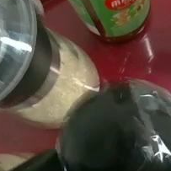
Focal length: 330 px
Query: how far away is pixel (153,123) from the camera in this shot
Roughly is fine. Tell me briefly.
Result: Looks like 13 centimeters.
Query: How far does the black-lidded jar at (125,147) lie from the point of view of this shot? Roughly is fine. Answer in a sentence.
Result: It's about 13 centimeters away.
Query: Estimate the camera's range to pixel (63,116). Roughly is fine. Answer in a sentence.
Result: Pixel (63,116) sits about 22 centimeters away.
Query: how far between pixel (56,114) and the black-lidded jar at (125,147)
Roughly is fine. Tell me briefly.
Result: Just about 9 centimeters.
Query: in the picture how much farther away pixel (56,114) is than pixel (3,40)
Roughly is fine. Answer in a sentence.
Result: That's about 8 centimeters.
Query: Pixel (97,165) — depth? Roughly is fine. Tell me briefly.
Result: Depth: 13 centimeters.
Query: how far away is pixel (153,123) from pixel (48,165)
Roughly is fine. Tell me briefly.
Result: Approximately 5 centimeters.
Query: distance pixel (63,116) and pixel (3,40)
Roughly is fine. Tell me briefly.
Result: 10 centimeters or so.
